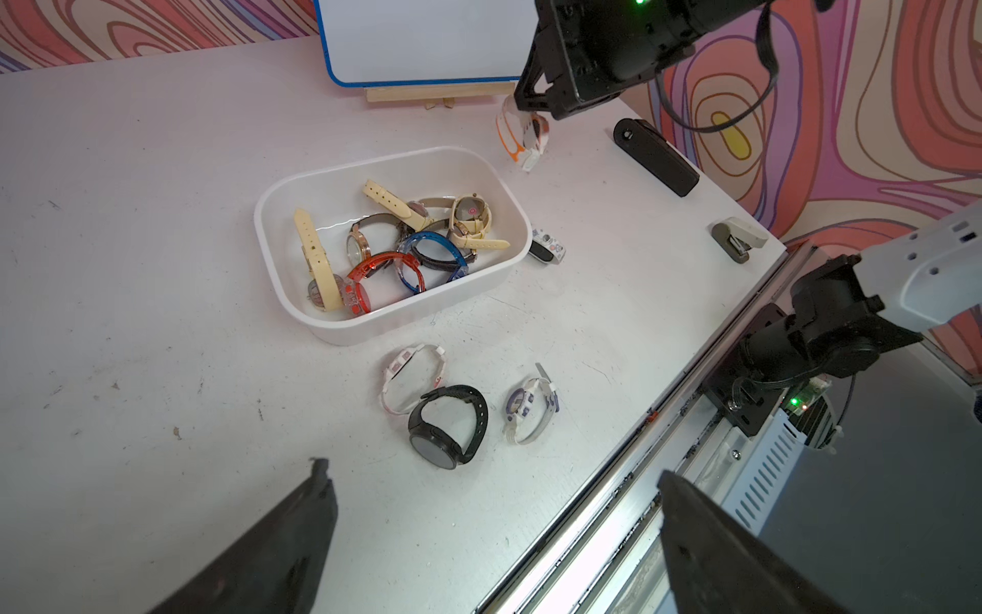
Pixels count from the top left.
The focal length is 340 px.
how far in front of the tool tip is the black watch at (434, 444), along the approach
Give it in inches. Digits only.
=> 5
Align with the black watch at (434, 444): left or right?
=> left
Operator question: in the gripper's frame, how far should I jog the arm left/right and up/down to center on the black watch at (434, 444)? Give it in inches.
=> 2 to the left / 5 down
